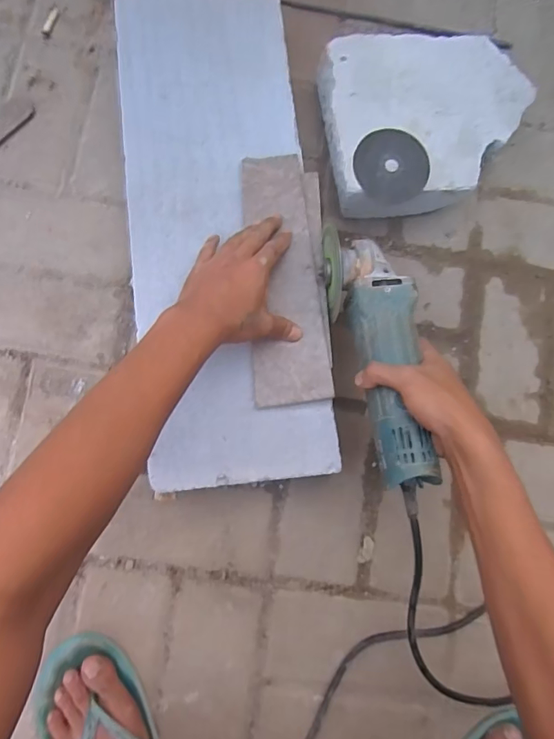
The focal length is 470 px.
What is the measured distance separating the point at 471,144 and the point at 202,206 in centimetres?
32.3

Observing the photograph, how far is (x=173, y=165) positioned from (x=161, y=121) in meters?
0.053

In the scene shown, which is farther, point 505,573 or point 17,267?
point 17,267

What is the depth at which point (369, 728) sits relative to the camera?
513 mm

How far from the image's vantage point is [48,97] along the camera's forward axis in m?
0.588

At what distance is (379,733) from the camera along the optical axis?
1.677ft

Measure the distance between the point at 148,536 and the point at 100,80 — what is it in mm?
570

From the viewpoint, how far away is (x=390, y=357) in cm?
43.8

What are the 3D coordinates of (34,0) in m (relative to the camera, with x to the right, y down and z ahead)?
(-0.316, -0.480, 0.610)

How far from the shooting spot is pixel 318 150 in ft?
1.997

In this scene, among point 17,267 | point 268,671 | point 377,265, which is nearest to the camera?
point 377,265

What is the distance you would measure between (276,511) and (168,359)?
274 millimetres

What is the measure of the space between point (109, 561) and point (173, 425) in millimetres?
183

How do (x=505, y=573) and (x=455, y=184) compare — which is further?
(x=455, y=184)

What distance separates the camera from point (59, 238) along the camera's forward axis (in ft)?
1.871

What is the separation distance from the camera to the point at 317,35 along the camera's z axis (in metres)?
0.641

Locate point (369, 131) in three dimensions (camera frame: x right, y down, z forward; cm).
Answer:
(10.6, -27.3, 53.8)

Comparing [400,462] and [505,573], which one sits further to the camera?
[400,462]

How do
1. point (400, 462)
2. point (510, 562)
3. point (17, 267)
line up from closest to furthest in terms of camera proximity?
point (510, 562) → point (400, 462) → point (17, 267)

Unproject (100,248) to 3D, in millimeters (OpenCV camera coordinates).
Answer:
(-217, -148, 572)

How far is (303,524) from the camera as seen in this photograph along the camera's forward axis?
53.7cm

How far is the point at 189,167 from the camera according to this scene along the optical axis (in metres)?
0.521

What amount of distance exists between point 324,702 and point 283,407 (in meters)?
0.324
